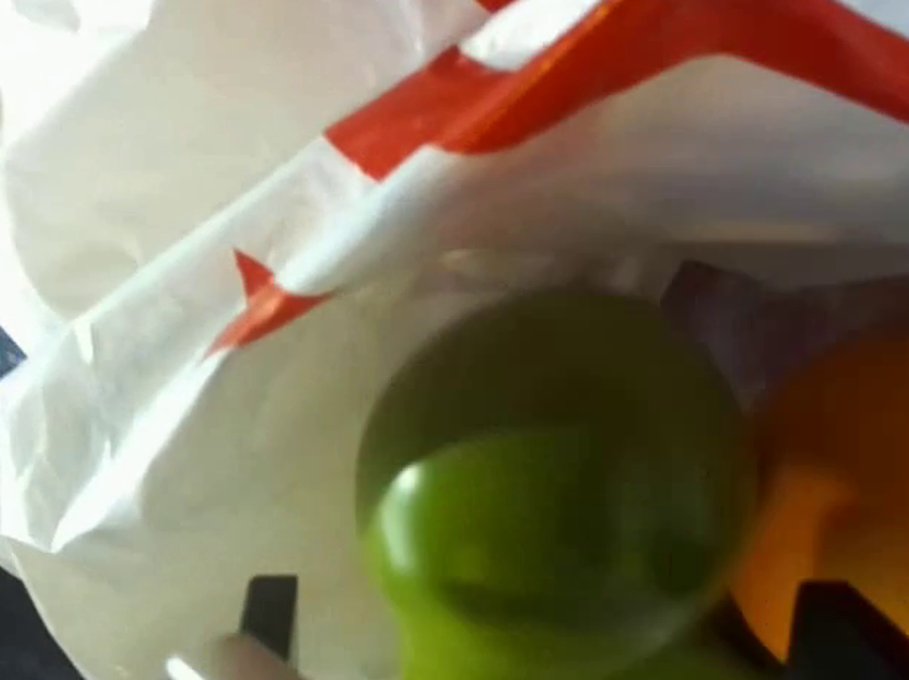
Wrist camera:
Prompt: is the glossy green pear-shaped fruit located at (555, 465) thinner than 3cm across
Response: nope

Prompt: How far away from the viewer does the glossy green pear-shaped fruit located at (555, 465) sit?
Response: about 6.0in

